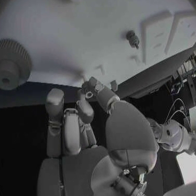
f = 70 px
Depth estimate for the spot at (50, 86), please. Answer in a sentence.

The camera's distance to the spot at (50, 86) comes out to 13.4 cm.

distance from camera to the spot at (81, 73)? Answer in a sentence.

The spot at (81, 73) is at a depth of 13.5 cm.

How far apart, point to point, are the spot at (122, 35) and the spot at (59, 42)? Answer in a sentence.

The real-world distance between the spot at (122, 35) and the spot at (59, 42) is approximately 8.1 cm.

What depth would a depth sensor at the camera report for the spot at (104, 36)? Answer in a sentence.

The z-distance from the camera to the spot at (104, 36) is 8.0 cm.

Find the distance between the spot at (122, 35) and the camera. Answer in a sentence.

The z-distance from the camera to the spot at (122, 35) is 8.3 cm.

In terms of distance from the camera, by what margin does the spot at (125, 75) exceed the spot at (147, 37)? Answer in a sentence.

The extra depth of the spot at (125, 75) over the spot at (147, 37) is 12.7 cm.

